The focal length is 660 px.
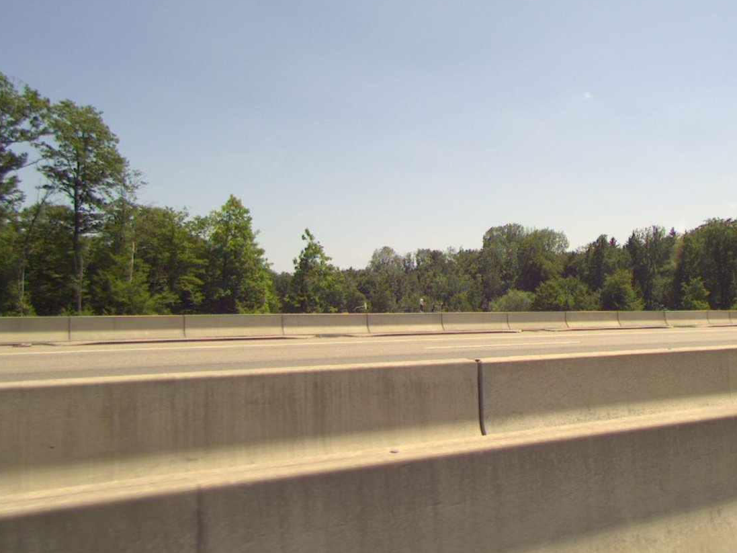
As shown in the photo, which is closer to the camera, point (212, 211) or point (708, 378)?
point (708, 378)

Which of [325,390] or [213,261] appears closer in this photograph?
[325,390]

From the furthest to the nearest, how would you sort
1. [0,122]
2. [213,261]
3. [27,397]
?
[213,261] → [0,122] → [27,397]

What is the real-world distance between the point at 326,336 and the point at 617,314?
17.3 meters

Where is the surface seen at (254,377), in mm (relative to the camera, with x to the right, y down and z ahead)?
(-709, 609, 4217)

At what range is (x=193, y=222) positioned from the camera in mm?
58063

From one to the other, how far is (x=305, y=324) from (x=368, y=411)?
20.8 metres

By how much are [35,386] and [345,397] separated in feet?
6.04

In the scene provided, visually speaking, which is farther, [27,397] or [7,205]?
[7,205]

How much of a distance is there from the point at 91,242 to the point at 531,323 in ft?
129

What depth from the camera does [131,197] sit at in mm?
54731

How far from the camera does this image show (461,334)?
2259 centimetres

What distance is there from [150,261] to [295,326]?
38164 millimetres

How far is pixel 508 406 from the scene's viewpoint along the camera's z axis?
508 cm

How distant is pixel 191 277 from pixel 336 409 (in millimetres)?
57699

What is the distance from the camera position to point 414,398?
4.72m

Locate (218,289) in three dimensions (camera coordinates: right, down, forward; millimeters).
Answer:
(-12952, 1125, 58219)

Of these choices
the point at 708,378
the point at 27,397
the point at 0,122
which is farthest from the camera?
the point at 0,122

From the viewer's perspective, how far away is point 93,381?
3813 millimetres

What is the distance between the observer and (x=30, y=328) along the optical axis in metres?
6.20

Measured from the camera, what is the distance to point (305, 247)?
190ft

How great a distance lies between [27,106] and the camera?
47.4 metres

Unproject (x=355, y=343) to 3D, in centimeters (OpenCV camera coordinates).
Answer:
(-33, 180, 1854)
